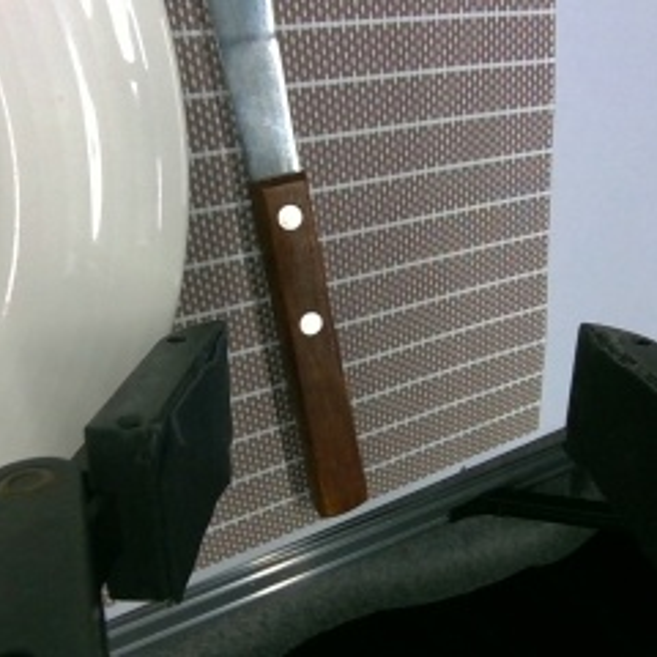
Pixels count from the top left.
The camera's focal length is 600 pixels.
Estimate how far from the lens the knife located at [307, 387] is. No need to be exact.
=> 16 centimeters
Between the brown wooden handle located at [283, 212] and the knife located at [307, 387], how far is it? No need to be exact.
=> 5 centimeters
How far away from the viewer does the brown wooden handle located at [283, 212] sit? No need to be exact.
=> 14 centimeters
